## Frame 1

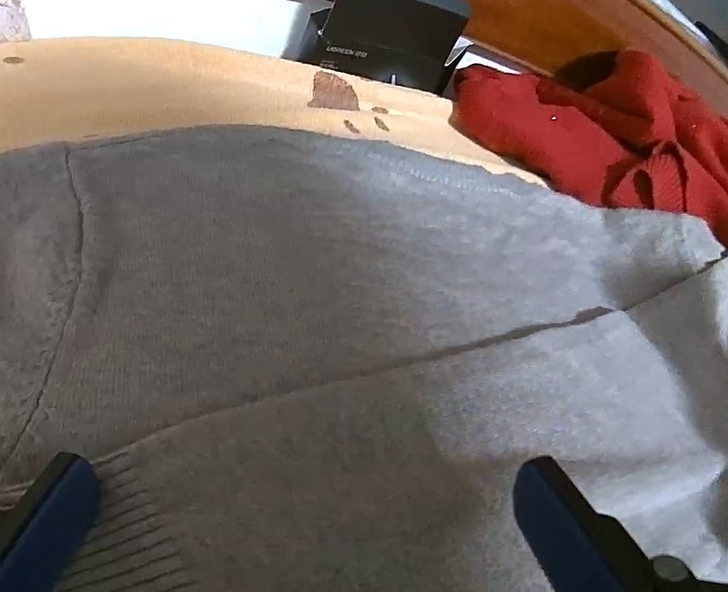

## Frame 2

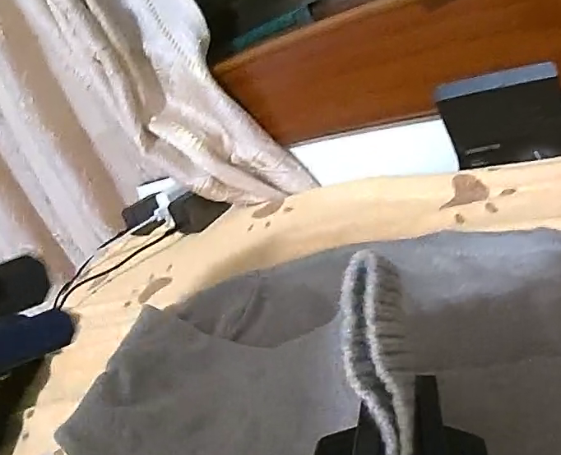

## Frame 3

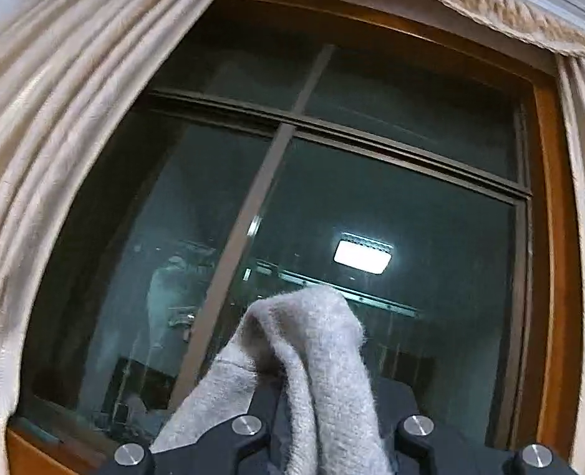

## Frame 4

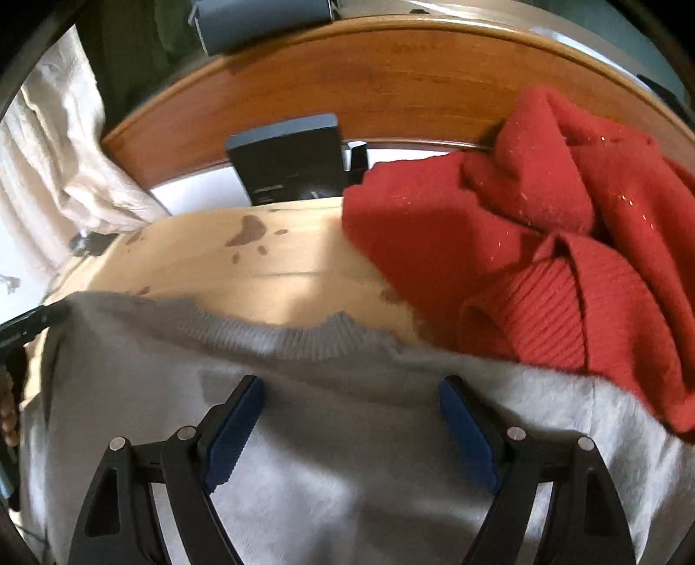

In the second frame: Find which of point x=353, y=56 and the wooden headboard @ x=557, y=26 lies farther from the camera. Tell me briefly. Point x=353, y=56 is more distant.
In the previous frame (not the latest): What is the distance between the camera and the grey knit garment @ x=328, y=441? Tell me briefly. 7.6cm from the camera.
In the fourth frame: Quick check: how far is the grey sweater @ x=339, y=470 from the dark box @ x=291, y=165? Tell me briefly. About 22.2cm apart.
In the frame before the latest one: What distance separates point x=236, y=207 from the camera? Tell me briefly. Around 91.9cm.
